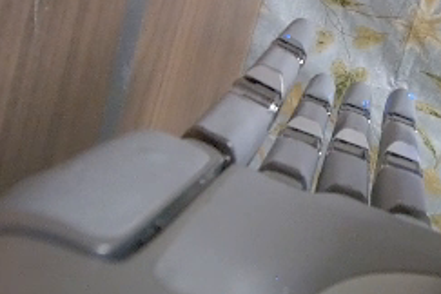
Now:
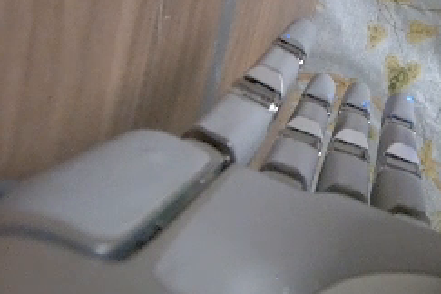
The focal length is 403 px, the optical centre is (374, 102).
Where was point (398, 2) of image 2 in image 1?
[345, 7]
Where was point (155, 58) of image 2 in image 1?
[32, 52]
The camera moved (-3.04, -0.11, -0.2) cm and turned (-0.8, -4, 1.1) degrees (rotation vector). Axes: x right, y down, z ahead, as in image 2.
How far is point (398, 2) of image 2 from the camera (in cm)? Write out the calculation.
Same point in image 1: (345, 7)
Lens distortion: small, but non-square pixels can throw off triangulation
Depth ≈ 47.5 cm
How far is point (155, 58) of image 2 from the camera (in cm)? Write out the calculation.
Same point in image 1: (32, 52)
Lens distortion: small
With the camera's turn undone = (32, 52) rotated by (0.8, 4, -1.1) degrees = (76, 55)
Disparity in x = 76 - 155 = -79 px
Pixels from centre = 76 - 374 = -298 px
Depth = (focal length × move right - pixels from centre × move ahead) / disparity = (403 × (-3.04) - (-298) × (-0.2)) / (-79) = (-1225.12 - 59.6) / (-79) = -1284.72 / (-79) = 16.3 cm
